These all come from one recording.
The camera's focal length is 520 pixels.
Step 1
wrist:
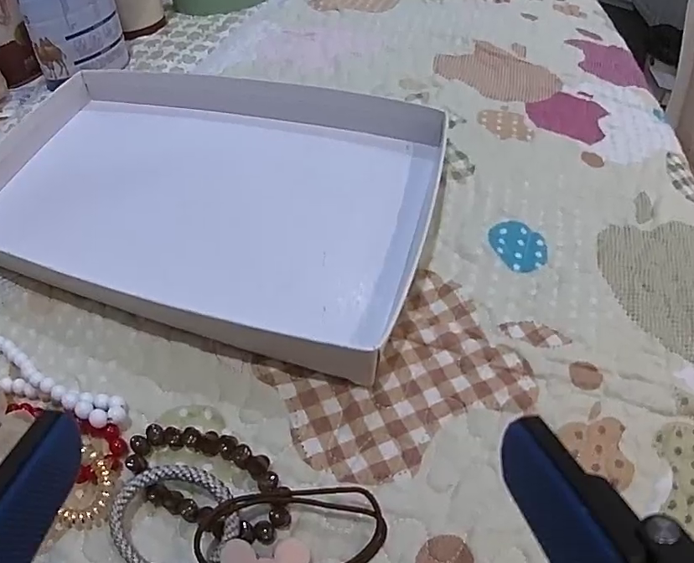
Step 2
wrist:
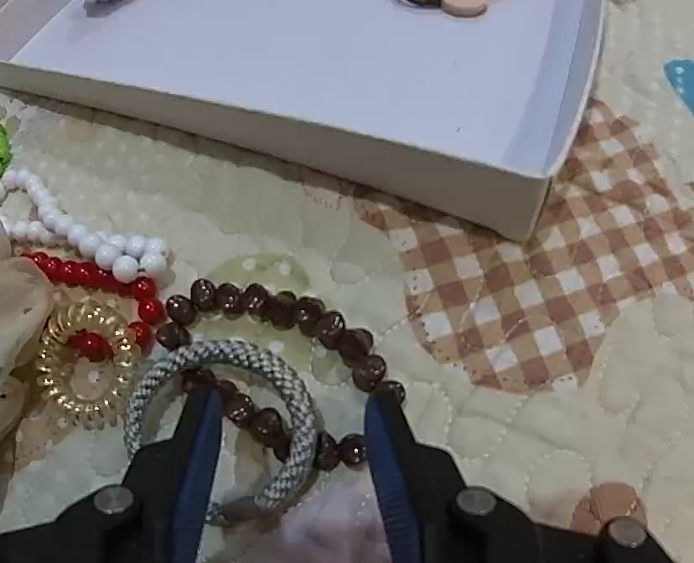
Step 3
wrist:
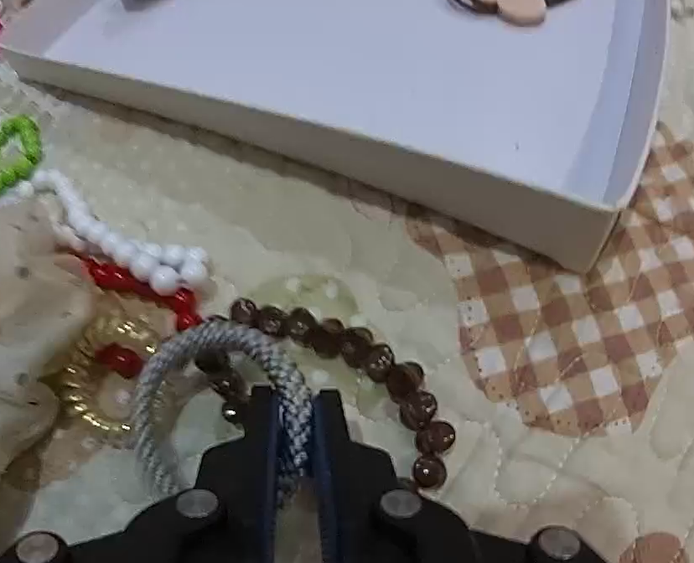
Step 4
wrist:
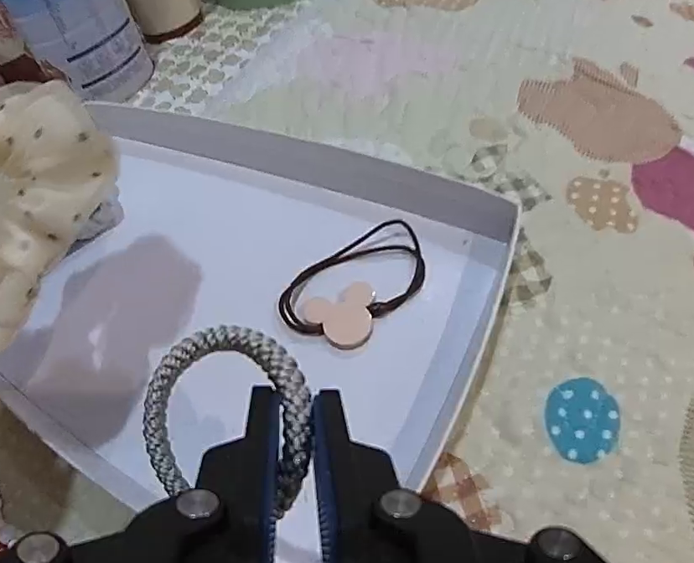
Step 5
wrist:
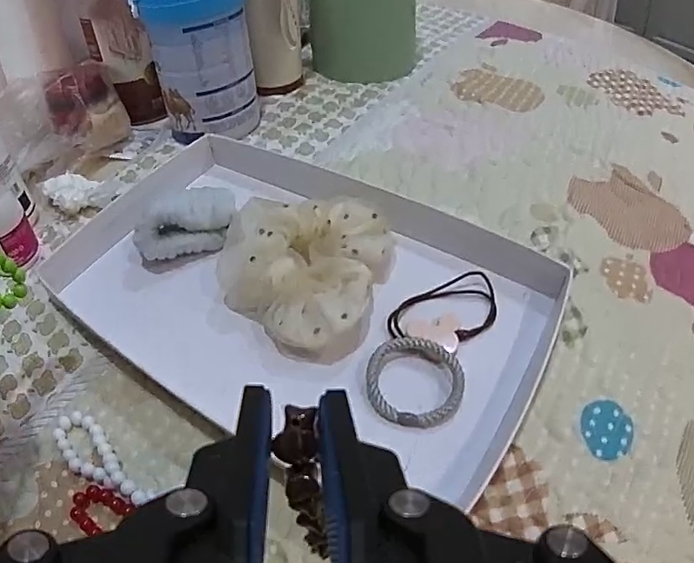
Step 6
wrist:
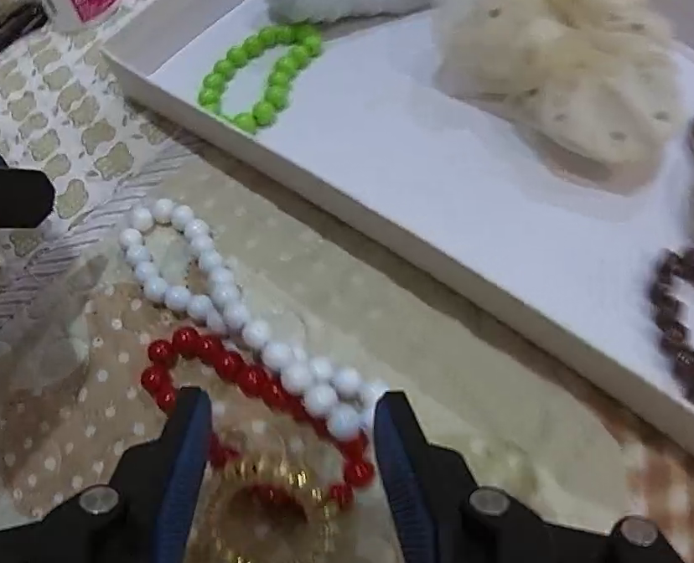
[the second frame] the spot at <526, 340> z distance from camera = 15.3 cm
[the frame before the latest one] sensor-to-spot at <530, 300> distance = 35.2 cm
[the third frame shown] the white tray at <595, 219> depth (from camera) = 12.7 cm
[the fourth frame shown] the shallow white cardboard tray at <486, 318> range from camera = 23.8 cm
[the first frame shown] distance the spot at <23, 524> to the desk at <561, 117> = 46.2 cm
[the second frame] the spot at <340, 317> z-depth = 15.7 cm
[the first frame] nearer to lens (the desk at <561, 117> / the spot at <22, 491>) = the spot at <22, 491>
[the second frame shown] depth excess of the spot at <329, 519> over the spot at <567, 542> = 6.4 cm
